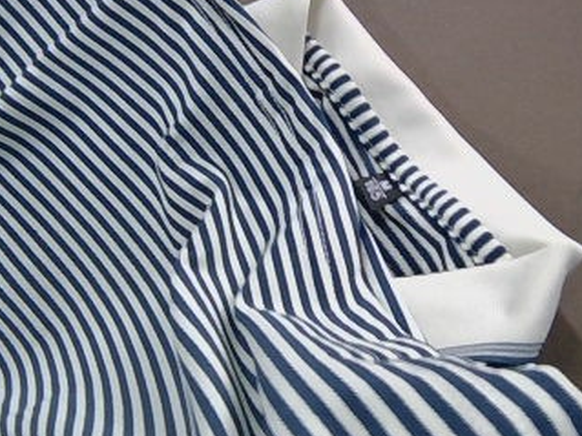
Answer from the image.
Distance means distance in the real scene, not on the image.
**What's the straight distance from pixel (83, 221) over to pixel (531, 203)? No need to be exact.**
They're about 168 millimeters apart.

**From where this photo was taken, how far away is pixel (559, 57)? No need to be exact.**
Estimated at 317 millimeters.

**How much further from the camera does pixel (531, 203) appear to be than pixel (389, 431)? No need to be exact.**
Depth difference is 102 millimeters.

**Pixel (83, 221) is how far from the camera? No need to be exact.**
Approximately 318 millimeters.

